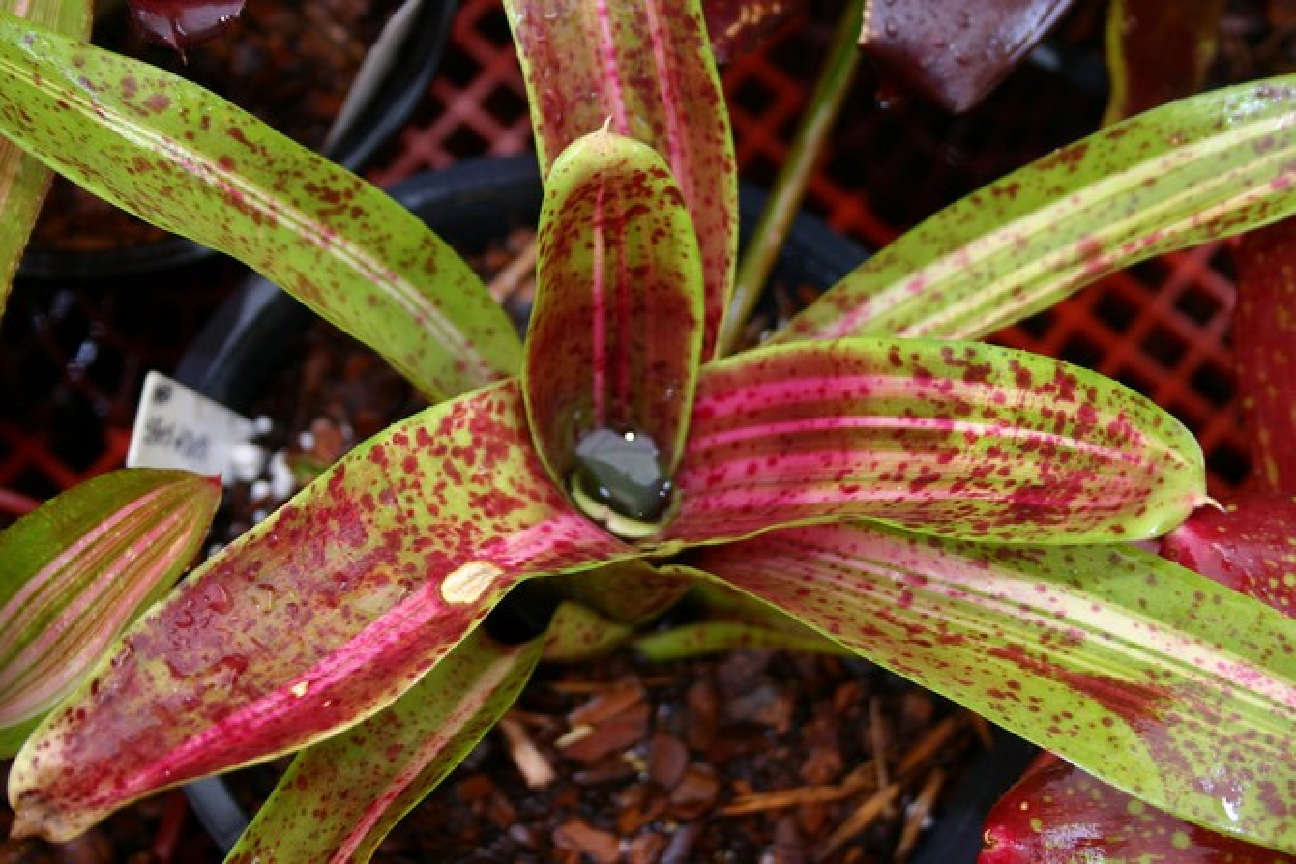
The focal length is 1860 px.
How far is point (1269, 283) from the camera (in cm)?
33.7
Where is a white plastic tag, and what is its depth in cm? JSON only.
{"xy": [184, 430], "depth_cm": 34.8}
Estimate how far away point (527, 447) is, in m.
0.272
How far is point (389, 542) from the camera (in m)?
0.263
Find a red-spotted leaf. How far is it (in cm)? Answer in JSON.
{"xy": [929, 445], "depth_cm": 26.9}
